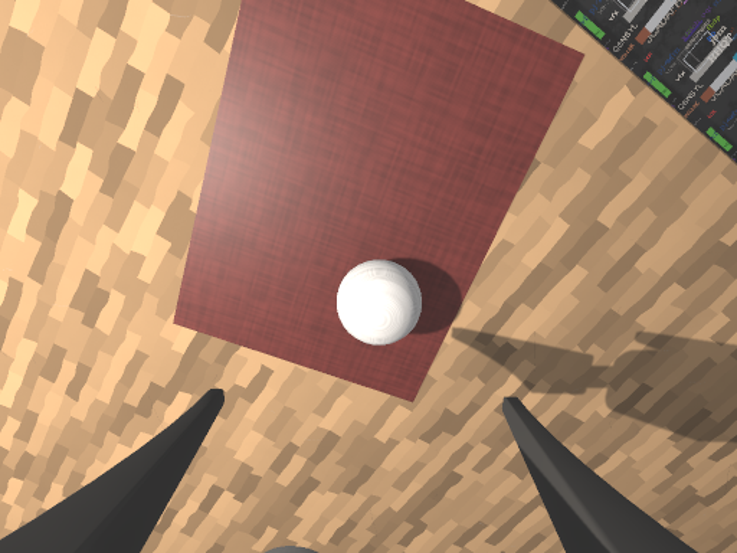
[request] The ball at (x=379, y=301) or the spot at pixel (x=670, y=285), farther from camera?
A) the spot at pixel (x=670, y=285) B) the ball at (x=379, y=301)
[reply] A)
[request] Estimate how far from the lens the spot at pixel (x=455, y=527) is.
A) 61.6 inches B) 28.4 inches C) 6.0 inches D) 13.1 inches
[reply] D)
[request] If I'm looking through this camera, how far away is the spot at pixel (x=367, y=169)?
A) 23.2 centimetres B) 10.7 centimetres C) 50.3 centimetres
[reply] A)
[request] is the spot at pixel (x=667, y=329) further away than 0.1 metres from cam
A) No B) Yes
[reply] B)
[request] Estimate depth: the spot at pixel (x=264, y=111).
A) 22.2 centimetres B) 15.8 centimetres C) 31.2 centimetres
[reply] A)
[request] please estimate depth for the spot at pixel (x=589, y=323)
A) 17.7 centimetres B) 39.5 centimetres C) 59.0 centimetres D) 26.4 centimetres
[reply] D)
